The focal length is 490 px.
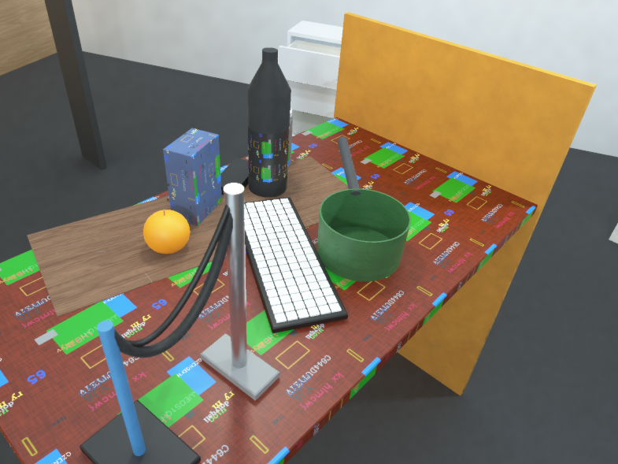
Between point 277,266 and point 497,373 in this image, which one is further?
point 497,373

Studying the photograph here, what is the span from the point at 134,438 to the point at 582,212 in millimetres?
2544

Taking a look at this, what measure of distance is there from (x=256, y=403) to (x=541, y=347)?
1446 mm

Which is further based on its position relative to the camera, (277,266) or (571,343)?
(571,343)

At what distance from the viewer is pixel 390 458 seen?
1432 mm

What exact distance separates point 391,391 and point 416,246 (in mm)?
779

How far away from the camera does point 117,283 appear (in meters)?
0.86

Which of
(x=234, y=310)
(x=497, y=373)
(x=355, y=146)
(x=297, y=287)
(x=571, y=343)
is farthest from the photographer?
(x=571, y=343)

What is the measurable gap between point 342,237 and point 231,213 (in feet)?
1.12

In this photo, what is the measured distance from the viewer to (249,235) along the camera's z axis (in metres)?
0.97

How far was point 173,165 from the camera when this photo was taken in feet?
3.08

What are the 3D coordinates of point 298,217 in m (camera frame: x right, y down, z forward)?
(-0.021, -0.030, 1.030)

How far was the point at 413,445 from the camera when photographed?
4.814ft

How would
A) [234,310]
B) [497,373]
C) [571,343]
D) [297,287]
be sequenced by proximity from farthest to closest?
[571,343]
[497,373]
[297,287]
[234,310]

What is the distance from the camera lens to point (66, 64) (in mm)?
2289

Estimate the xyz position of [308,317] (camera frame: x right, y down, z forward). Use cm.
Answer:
(-0.1, 14.1, 81.3)

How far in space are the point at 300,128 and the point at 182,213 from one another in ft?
4.60

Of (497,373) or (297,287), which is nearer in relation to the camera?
(297,287)

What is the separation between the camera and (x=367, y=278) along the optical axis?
0.91 meters

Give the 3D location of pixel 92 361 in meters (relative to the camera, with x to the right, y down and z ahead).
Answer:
(-0.323, 0.192, 0.737)

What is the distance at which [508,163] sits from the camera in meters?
1.17

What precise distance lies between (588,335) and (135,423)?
5.922 ft

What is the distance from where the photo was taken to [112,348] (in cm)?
48.9
